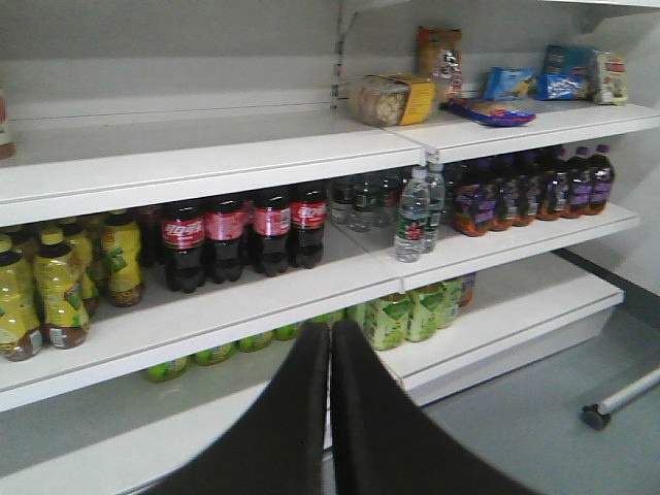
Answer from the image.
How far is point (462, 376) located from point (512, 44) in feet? About 3.1 ft
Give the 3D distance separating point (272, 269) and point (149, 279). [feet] About 0.8 ft
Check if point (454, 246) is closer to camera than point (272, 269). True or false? False
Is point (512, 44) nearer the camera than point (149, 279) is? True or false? False
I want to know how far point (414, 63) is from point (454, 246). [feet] About 1.6 ft
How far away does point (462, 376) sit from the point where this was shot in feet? About 4.5 ft
